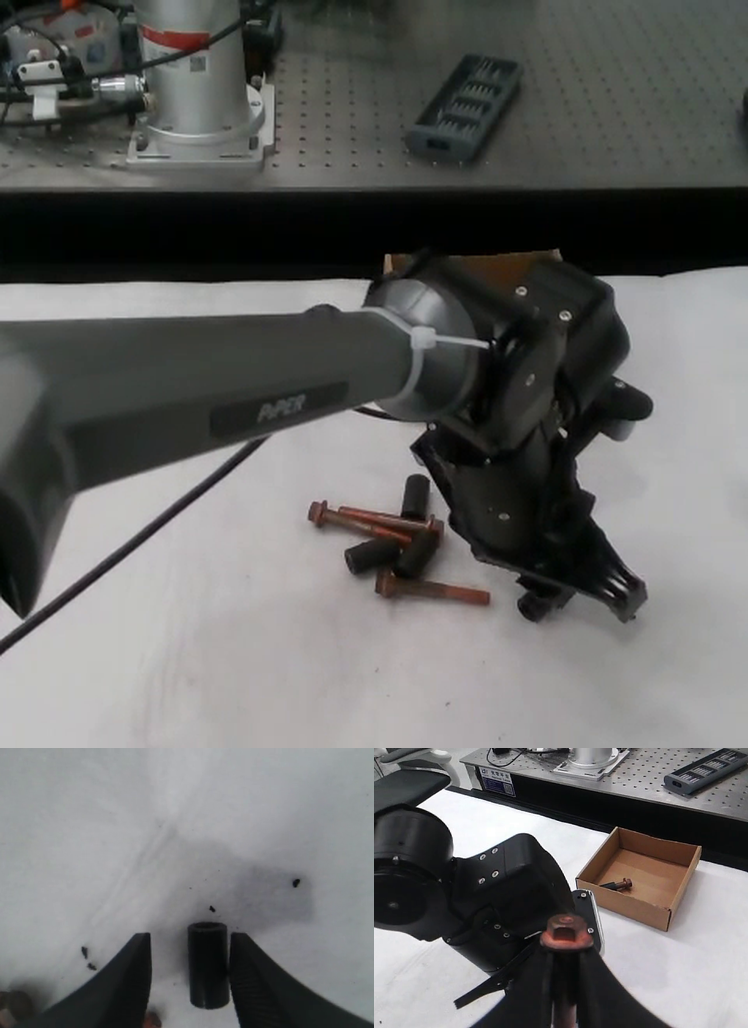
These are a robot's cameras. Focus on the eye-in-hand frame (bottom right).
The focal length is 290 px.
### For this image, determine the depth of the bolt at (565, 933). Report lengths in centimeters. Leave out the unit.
10.4

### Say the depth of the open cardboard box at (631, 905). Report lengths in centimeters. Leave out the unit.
42.5

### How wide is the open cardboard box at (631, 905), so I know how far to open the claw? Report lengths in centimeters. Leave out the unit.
15.0

